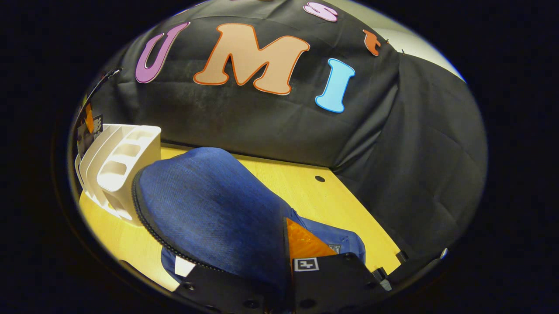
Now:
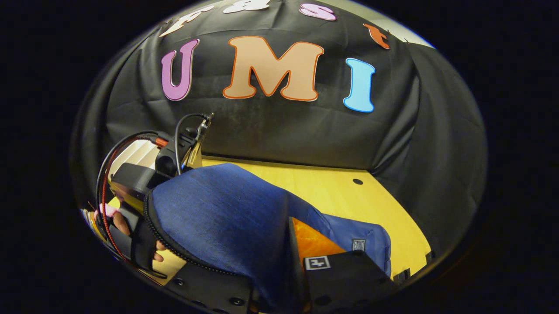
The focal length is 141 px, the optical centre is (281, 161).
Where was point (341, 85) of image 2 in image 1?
[317, 83]
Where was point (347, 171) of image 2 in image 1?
[309, 168]
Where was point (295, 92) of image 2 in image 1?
[269, 84]
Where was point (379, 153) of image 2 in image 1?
[343, 153]
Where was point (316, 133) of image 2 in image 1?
[282, 128]
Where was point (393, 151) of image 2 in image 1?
[357, 152]
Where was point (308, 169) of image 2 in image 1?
[269, 163]
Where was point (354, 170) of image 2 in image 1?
[316, 167]
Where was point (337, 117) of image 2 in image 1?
[306, 114]
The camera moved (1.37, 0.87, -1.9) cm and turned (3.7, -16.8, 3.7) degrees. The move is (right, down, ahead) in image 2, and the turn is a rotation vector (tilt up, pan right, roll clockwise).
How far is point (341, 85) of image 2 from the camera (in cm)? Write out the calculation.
Match in image 1: (317, 83)
Lens distortion: too large to triangulate
Depth ≈ 47.4 cm
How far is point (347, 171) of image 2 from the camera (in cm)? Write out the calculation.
Match in image 1: (309, 168)
Lens distortion: too large to triangulate
Depth ≈ 68.0 cm
